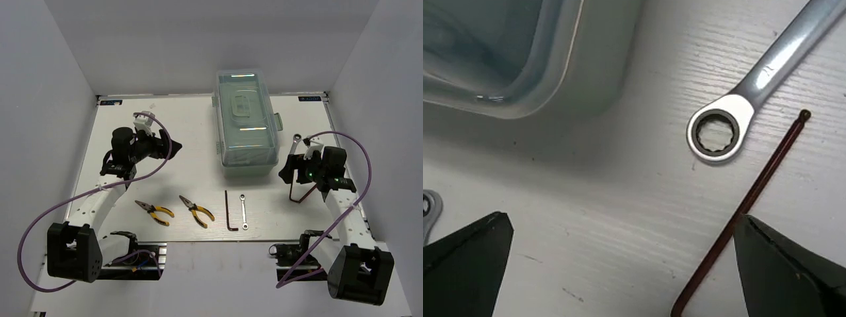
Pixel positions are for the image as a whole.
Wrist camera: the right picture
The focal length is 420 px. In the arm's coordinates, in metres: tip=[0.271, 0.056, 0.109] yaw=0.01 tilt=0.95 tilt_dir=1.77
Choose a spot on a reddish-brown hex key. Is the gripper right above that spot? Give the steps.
Reddish-brown hex key: pixel (722, 239)
Going straight down, the gripper lands at: (671, 211)
Gap right in the picture ≈ 0.030 m
Gap up in the picture ≈ -0.015 m
Picture right, in the arm's axes = (cos(yaw), sin(yaw)) = (cos(0.01), sin(0.01)) = (1.000, 0.010)
Picture up, in the arm's axes = (-sin(yaw), cos(yaw)) = (-0.010, 1.000)
Move = gap right × picture right + gap up × picture up = 0.030 × (1.000, 0.010) + (-0.015) × (-0.010, 1.000) = (0.030, -0.015) m
New position = tip + move = (0.271, 0.056) + (0.030, -0.015) = (0.301, 0.041) m
Distance to move = √(0.030² + (-0.015)²) = 0.034 m
Lined up (within 0.02 m)? 0.034 ≥ 0.02, so no
